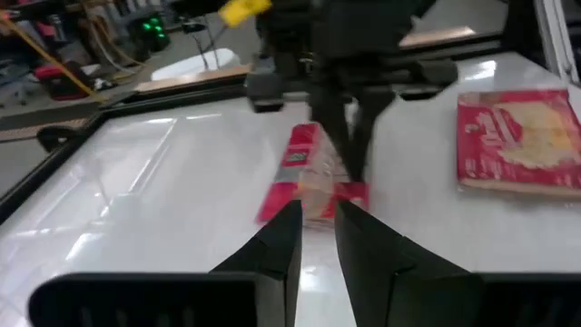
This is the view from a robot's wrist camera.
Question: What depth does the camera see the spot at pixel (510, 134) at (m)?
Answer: about 0.287 m

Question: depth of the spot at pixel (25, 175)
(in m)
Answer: about 0.418 m

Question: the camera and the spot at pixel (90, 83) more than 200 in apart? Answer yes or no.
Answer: no

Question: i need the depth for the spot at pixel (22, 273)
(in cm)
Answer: about 29.3 cm

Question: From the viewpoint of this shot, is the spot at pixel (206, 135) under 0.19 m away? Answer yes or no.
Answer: no

